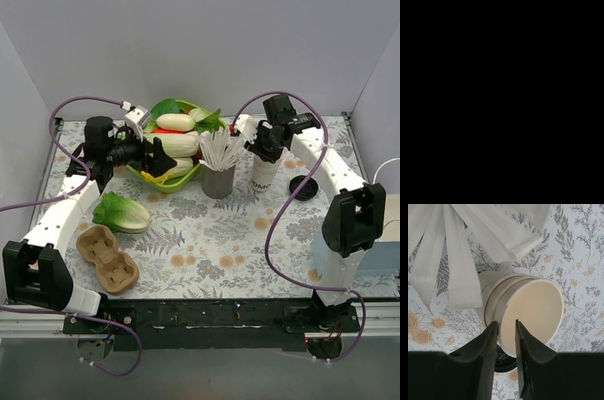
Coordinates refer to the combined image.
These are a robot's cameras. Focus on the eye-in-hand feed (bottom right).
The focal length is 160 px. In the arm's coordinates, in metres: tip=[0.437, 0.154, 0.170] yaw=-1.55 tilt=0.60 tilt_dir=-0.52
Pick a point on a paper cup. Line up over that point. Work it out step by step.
Paper cup: pixel (534, 308)
Going straight down, the gripper lands at: (505, 323)
Offset right in the image: about 0.046 m
Offset up in the image: about -0.004 m
Image right, in the arm's axes = (cos(yaw), sin(yaw)) = (cos(-1.55), sin(-1.55)) = (0.021, -1.000)
Image up, in the arm's axes = (-sin(yaw), cos(yaw)) = (1.000, 0.021)
Move = offset right * image right + offset up * image up = 0.046 * (0.021, -1.000) + (-0.004) * (1.000, 0.021) = (-0.003, -0.046) m
New position = tip + move = (0.437, 0.154) + (-0.003, -0.046) = (0.434, 0.108) m
Length of the move = sqrt((-0.003)^2 + (-0.046)^2) = 0.046 m
Already lined up (within 0.02 m)? 0.046 >= 0.02, so no
